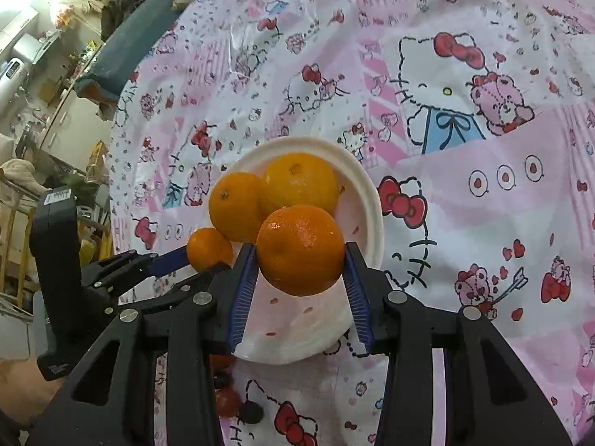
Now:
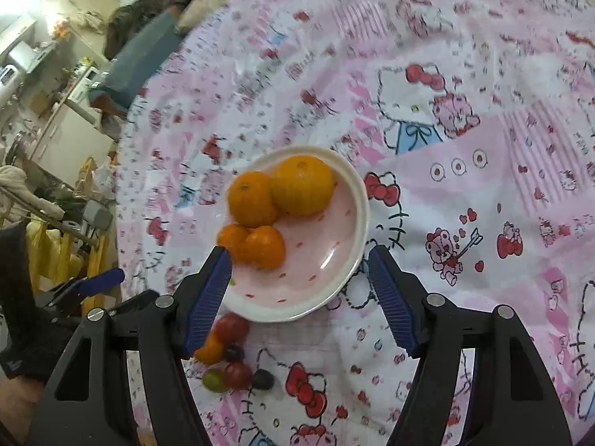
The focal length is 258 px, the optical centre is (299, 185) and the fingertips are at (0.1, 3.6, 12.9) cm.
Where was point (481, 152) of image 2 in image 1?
[535, 159]
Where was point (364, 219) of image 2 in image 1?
[376, 243]
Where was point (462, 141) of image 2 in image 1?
[510, 140]
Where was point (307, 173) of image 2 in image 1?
[302, 177]
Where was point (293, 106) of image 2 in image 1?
[292, 86]
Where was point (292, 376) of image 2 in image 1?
[282, 413]
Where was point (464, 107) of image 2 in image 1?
[513, 93]
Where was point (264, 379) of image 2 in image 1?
[253, 411]
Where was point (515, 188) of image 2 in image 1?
[572, 213]
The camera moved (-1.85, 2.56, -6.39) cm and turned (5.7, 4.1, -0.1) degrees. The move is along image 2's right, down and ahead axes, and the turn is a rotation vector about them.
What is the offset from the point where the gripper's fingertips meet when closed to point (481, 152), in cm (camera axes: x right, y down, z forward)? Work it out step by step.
Same point in image 1: (535, 159)
Lens distortion: large, but it has little effect on this depth
With the camera's turn undone = (535, 159) rotated by (-5.7, -4.1, 0.1) degrees = (502, 186)
Disparity in y = 186 − 152 = 34 px
Pixels from centre = 186 − 185 = 1 px
Depth = (focal length × move down − pixels from centre × move ahead) ÷ disparity = (258 × 2.56 − 1 × (-6.39)) ÷ 34 = (660.48 − (-6.39)) ÷ 34 = 666.87 ÷ 34 = 19.6 cm
Right of the camera ≈ 17.0 cm
Down from the camera ≈ -3.1 cm
Offset = (right, down, depth) − fingertips = (17.0, -3.1, 19.6) − (0.1, 3.6, 12.9) = (16.9, -6.7, 6.7) cm
Would closing now pinch that exact spot? no
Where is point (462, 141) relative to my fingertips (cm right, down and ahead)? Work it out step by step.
Same point in image 1: (510, 140)
Lens distortion: large, but it has little effect on this depth
With the camera's turn undone = (510, 140) rotated by (-5.7, -4.1, 0.1) degrees = (479, 168)
Disparity in y = 168 − 141 = 27 px
Pixels from centre = 168 − 185 = -17 px
Depth = (focal length × move down − pixels from centre × move ahead) ÷ disparity = (258 × 2.56 − (-17) × (-6.39)) ÷ 27 = (660.48 − 108.63) ÷ 27 = 551.85 ÷ 27 = 20.4 cm
Right of the camera ≈ 15.2 cm
Down from the camera ≈ -4.1 cm
Offset = (right, down, depth) − fingertips = (15.2, -4.1, 20.4) − (0.1, 3.6, 12.9) = (15.1, -7.7, 7.5) cm
Would closing now pinch that exact spot? no
